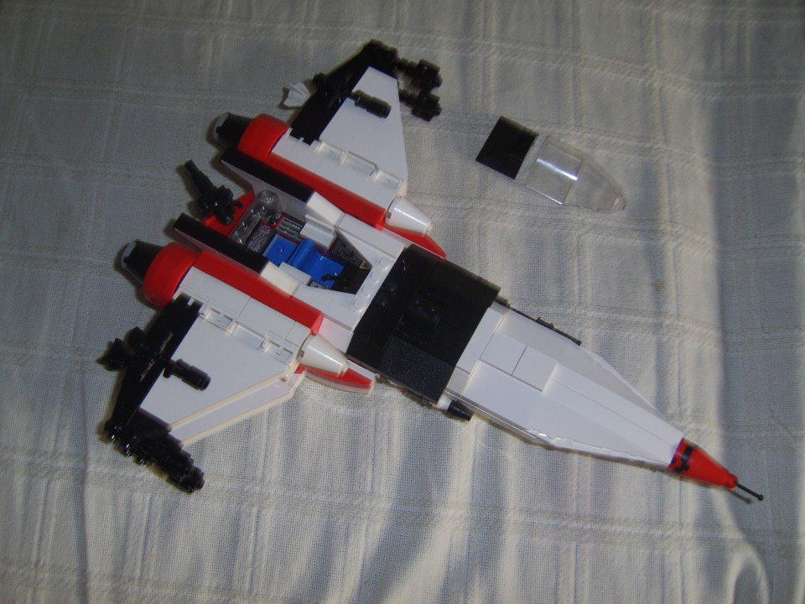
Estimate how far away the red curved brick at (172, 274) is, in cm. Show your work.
Edge pixels: (184, 245), (150, 304)
Real size ≈ 3.2 cm
Size in the image = √((184 − 150)² + (304 − 245)²) = 68 px
Focal length ≈ 880 px
Distance = focal length × real size / size in the image = 880 × 3.2 / 68 = 41.4 cm
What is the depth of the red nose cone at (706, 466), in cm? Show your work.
Edge pixels: (674, 453), (737, 484)
Real size ≈ 3.2 cm
Size in the image = √((737 − 674)² + (484 − 453)²) = 70 px
Distance = focal length × real size / size in the image = 880 × 3.2 / 70 = 40.2 cm
